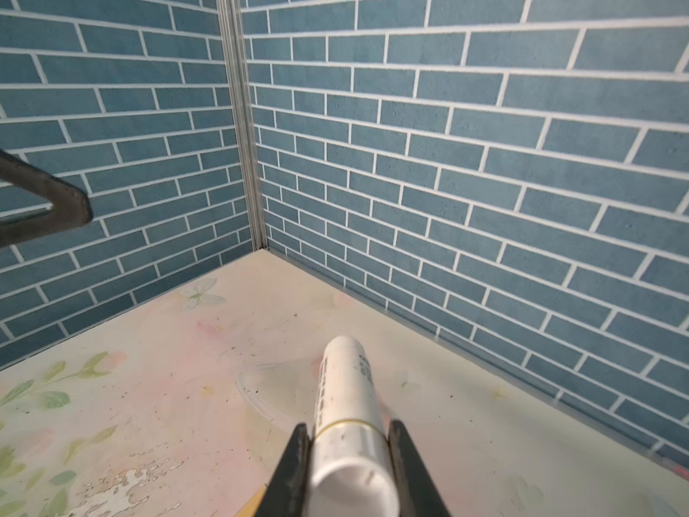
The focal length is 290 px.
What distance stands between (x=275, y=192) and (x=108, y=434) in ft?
1.86

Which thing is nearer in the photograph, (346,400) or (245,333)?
(346,400)

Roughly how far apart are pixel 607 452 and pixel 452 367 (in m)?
0.22

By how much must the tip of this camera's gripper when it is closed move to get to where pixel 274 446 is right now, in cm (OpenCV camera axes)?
(-9.6, 18.9, 29.9)

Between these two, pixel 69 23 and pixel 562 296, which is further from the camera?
pixel 69 23

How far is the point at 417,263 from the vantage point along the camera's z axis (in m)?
0.57

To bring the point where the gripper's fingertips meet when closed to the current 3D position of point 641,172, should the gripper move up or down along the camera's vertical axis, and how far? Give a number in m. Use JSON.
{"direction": "up", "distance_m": 0.146}

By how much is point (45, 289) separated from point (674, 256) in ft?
3.13

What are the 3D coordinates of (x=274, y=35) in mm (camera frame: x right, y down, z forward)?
(-139, -415, 600)

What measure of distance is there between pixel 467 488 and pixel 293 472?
399 mm

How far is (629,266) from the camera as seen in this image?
36.4cm

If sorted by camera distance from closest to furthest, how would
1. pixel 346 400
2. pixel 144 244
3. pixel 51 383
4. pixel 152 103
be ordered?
pixel 346 400, pixel 51 383, pixel 152 103, pixel 144 244

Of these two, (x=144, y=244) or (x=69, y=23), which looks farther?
(x=144, y=244)

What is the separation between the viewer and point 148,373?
48.1cm

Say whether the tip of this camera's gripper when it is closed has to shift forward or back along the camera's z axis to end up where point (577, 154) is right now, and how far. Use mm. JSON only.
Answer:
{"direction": "forward", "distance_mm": 270}

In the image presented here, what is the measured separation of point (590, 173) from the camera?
1.180ft

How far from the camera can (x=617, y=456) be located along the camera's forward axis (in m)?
0.39

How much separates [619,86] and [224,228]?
790 mm

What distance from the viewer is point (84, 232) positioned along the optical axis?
55.6 cm

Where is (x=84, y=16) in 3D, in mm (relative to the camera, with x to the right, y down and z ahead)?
(-412, -358, 479)

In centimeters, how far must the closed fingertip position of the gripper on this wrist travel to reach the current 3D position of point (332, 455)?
1.9

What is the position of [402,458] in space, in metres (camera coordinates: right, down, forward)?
(0.015, 0.049, 0.073)

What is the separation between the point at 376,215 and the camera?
0.60 meters

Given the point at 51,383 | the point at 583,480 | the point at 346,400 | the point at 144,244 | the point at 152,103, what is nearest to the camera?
the point at 346,400

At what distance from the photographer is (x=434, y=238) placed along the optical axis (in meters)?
0.53

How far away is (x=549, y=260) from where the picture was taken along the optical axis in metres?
0.42

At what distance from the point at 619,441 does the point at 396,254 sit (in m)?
0.44
